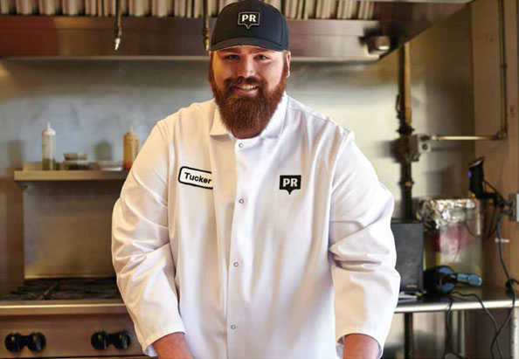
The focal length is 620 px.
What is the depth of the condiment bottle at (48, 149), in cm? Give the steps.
Opposite edges: (48, 122), (48, 170)
Physical size ≈ 19.7 cm
Apparent size = 170 - 122 = 48 px
Distance = focal length × physical size / apparent size = 620 × 19.7 / 48 = 254.5 cm
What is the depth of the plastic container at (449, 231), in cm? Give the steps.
Opposite edges: (457, 198), (457, 272)
Physical size ≈ 31.2 cm
Apparent size = 272 - 198 = 74 px
Distance = focal length × physical size / apparent size = 620 × 31.2 / 74 = 261.4 cm
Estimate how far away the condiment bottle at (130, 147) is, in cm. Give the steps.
Opposite edges: (130, 128), (129, 169)
Physical size ≈ 16.7 cm
Apparent size = √((130 - 129)² + (169 - 128)²) = 41 px
Distance = focal length × physical size / apparent size = 620 × 16.7 / 41 = 252.5 cm
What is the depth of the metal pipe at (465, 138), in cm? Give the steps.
Opposite edges: (431, 138), (500, 137)
Physical size ≈ 28.9 cm
Apparent size = √((500 - 431)² + (138 - 137)²) = 69 px
Distance = focal length × physical size / apparent size = 620 × 28.9 / 69 = 259.7 cm
